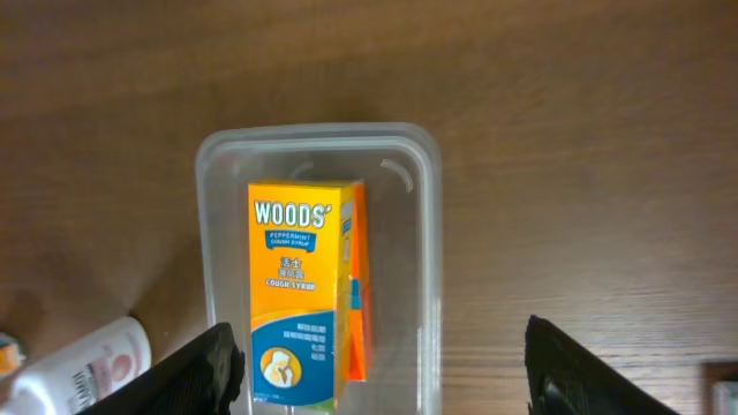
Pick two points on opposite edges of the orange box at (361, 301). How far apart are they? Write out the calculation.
Real span ~ 14.2 cm
Opposite edges: (360, 381), (364, 184)
Span in pixels = sqrt((364 - 360)**2 + (381 - 184)**2) = 197 px
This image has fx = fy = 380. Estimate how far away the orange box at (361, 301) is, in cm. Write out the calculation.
Depth = focal length * real span / span in pixels = 380 * 14.2 / 197 = 27.4 cm
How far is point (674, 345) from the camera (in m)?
0.28
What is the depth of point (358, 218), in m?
0.26
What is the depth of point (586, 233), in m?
0.28
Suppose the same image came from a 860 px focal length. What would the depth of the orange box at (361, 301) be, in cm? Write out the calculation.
Depth = focal length * real span / span in pixels = 860 * 14.2 / 197 = 62.0 cm
